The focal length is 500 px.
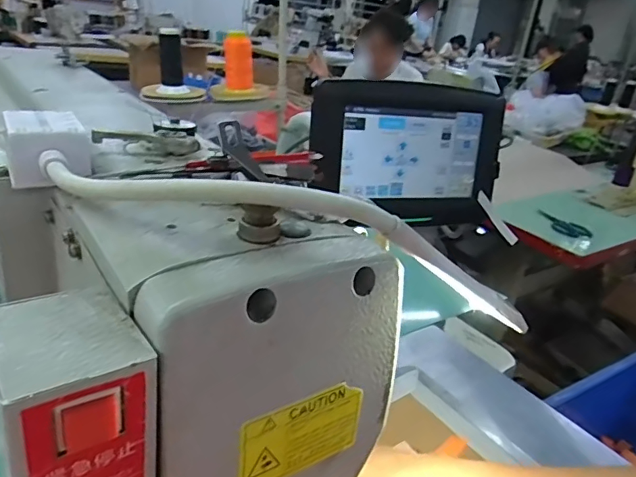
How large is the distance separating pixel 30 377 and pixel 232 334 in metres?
0.06

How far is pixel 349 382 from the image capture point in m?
0.21

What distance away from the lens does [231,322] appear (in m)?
0.17

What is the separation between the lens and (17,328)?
0.16m

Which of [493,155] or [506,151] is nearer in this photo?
[493,155]

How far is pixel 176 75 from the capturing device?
3.026ft

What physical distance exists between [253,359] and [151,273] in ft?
0.16

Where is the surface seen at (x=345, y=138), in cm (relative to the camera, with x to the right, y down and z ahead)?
(2.5, -9.2, 45.6)

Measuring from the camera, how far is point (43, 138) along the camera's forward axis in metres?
0.25

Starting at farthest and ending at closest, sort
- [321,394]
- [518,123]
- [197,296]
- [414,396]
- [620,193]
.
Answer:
[518,123] → [620,193] → [414,396] → [321,394] → [197,296]

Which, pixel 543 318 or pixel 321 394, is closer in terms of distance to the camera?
pixel 321 394

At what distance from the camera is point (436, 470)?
1.026ft

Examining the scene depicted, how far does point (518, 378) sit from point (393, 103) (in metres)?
1.37

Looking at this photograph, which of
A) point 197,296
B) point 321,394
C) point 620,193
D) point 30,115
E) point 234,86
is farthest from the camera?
point 620,193

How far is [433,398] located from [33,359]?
1.429 feet

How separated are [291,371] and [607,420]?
992mm

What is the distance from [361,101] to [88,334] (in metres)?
0.35

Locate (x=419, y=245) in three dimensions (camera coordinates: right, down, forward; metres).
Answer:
(0.043, 0.003, 0.212)

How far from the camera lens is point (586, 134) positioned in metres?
2.12

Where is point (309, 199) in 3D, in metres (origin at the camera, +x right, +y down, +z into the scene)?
(-0.003, -0.015, 0.193)

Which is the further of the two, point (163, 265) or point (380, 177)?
point (380, 177)

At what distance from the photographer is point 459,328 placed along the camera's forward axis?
83.9cm

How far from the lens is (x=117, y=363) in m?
0.15
